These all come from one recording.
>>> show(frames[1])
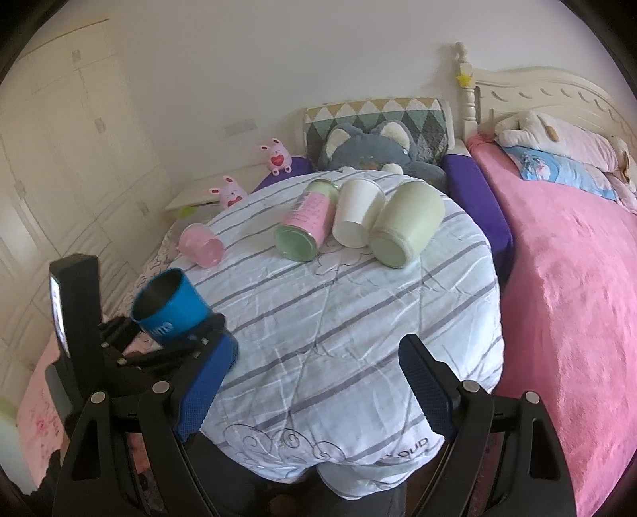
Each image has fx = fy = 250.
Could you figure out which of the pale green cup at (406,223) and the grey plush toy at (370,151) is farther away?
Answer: The grey plush toy is more distant.
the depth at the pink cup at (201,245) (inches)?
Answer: It's roughly 14.3 inches from the lens.
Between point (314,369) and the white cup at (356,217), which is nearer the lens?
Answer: Point (314,369), I think.
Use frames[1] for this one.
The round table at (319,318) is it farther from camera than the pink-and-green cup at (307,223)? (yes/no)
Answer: No
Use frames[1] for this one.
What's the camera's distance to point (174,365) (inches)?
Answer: Roughly 5.5 inches from the viewpoint.
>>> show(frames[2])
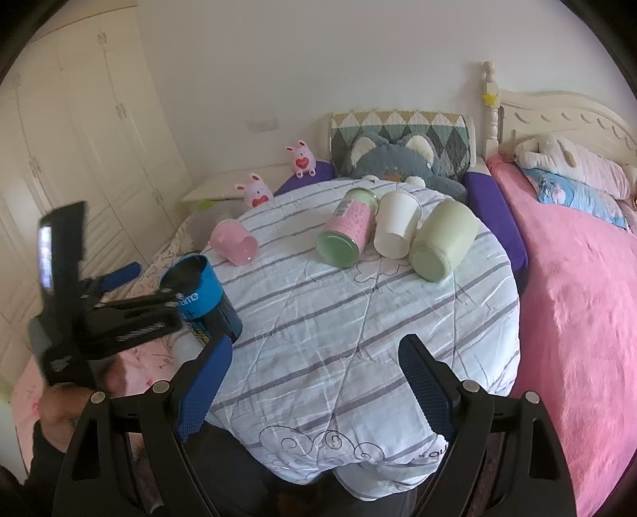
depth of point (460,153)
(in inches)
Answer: About 32.4 inches.
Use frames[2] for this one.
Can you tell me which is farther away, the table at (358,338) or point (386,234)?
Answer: It's point (386,234).
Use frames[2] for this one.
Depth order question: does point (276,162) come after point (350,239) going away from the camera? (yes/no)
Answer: Yes
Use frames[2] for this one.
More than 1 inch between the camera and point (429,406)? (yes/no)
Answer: Yes
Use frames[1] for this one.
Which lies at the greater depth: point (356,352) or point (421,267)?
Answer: I think point (421,267).
